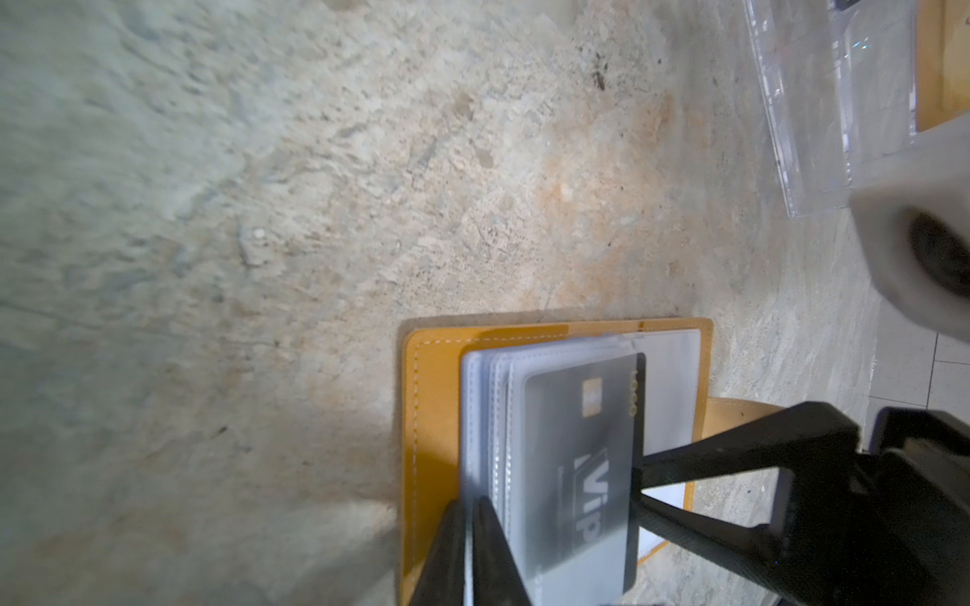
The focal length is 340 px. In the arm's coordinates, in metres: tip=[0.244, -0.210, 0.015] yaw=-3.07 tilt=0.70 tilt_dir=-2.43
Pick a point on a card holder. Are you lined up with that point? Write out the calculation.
Card holder: pixel (435, 420)
Going straight down, the gripper lands at: (464, 503)
Offset right in the picture ≈ -0.011 m
Offset up in the picture ≈ 0.027 m
Picture right, in the arm's axes = (cos(yaw), sin(yaw)) = (cos(-3.07), sin(-3.07)) = (-0.997, -0.072)
Picture up, in the arm's axes = (-sin(yaw), cos(yaw)) = (0.072, -0.997)
Move = offset right * picture right + offset up * picture up = -0.011 * (-0.997, -0.072) + 0.027 * (0.072, -0.997) = (0.013, -0.026) m
New position = tip + move = (0.244, -0.210) + (0.013, -0.026) = (0.257, -0.236) m
Distance to move = sqrt(0.013^2 + (-0.026)^2) = 0.029 m
Lined up (within 0.02 m)? 0.029 >= 0.02, so no
